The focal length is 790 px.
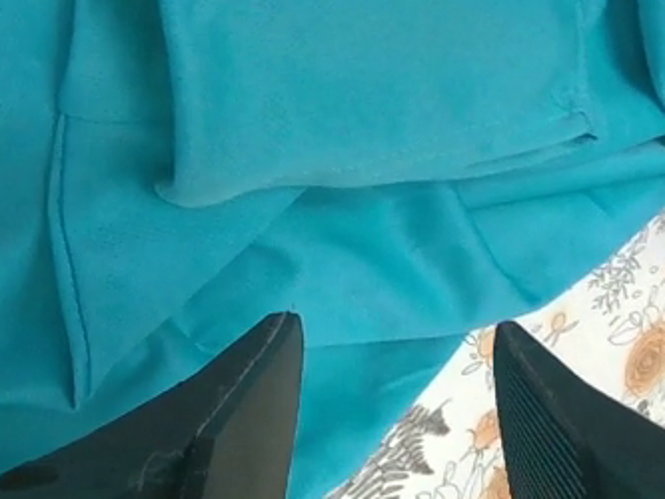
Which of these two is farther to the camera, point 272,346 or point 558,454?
point 272,346

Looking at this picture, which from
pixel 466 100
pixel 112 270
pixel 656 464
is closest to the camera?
pixel 656 464

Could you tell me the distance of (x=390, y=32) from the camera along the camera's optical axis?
7.89 inches

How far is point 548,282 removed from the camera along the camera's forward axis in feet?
0.977

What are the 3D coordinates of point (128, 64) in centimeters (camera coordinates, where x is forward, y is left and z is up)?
(18.3, 4.6, 4.2)

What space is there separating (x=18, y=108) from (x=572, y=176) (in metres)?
0.198

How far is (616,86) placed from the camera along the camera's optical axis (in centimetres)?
29.2

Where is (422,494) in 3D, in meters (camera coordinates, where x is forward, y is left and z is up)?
(0.331, -0.039, -0.104)

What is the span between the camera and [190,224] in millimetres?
206

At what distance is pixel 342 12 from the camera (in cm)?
19.1

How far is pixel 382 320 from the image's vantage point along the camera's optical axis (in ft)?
0.860

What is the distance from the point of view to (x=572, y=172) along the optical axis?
294 millimetres

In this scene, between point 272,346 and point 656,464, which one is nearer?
point 656,464

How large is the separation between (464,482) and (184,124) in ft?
0.765

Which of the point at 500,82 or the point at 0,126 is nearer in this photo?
the point at 0,126

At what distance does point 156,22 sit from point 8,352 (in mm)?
85

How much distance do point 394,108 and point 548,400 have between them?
12.3 centimetres

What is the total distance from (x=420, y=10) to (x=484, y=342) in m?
0.161

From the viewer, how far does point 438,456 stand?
12.96 inches

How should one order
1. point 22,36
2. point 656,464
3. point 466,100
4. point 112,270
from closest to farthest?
point 656,464 → point 22,36 → point 112,270 → point 466,100

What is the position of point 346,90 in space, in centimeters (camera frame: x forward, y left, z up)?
(19.7, -0.4, 4.0)

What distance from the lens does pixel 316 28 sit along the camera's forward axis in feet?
0.617

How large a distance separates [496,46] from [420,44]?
0.092ft
